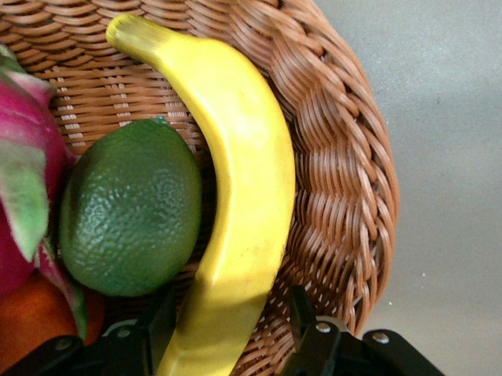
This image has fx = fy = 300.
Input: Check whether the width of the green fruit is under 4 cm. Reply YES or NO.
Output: NO
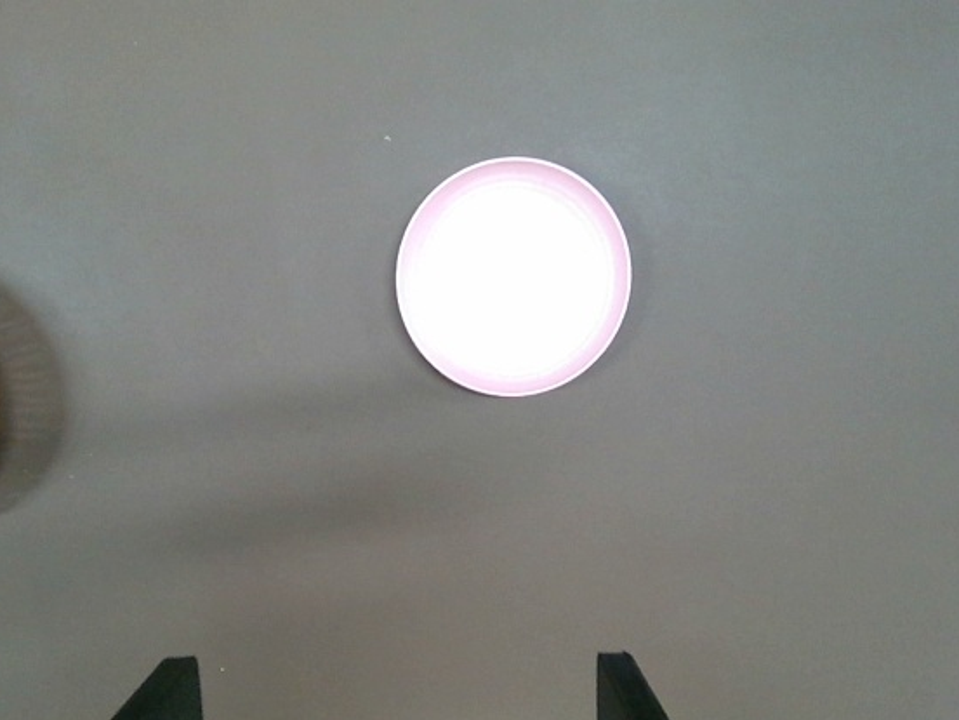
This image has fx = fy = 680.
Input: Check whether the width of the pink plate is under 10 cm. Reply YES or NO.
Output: NO
